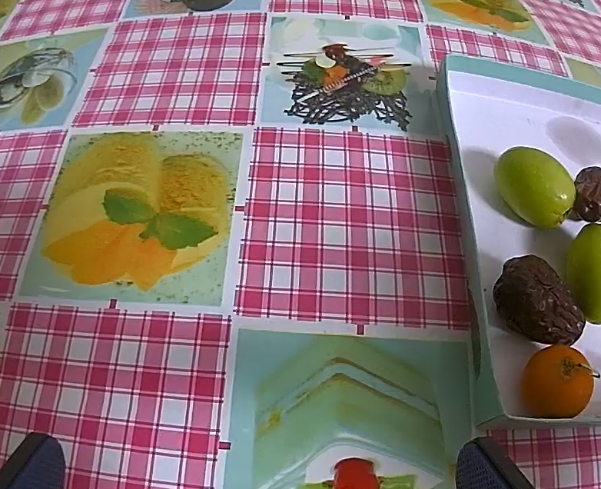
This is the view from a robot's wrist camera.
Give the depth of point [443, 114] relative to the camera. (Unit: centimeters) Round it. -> 28cm
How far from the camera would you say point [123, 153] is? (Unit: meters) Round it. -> 0.27m
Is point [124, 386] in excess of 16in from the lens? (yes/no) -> no
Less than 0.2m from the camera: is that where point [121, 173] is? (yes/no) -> no
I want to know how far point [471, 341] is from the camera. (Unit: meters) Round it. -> 0.22m
